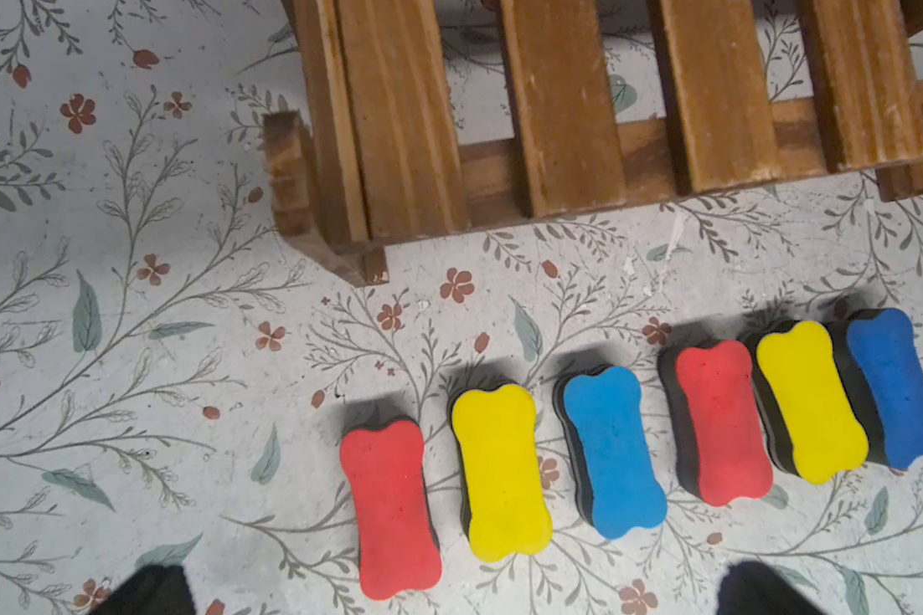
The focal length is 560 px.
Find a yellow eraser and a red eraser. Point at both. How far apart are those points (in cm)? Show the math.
Yellow eraser: pixel (492, 417), depth ≈ 25.4 cm
Red eraser: pixel (381, 456), depth ≈ 24.8 cm
Offset across the image ≈ 5.2 cm
Depth offset = 25.4 - 24.8 = 0.6 cm
Straight-line distance = sqrt(offset across the image^2 + depth offset^2) = sqrt(5.2^2 + 0.6^2) = 5.2 cm
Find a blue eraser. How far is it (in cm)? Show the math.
Location: (599, 401)
Edges: (573, 461), (646, 445)
Apparent span = sqrt((646 - 573)^2 + (461 - 445)^2) = 75 px
Actual span ≈ 3.4 cm
Depth = focal length * actual span / apparent span = 560 * 3.4 / 75 = 25.4 cm
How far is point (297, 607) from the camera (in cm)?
25.8
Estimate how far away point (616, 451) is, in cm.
25.8
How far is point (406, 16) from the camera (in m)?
0.13
